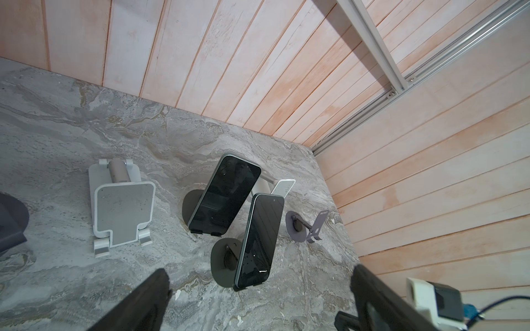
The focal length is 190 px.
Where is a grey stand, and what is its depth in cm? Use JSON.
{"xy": [297, 225], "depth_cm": 52.8}
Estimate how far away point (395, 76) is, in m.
0.559
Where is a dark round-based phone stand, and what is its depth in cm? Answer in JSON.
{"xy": [192, 198], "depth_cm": 37.0}
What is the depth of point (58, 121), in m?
0.293
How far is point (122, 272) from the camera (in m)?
0.259
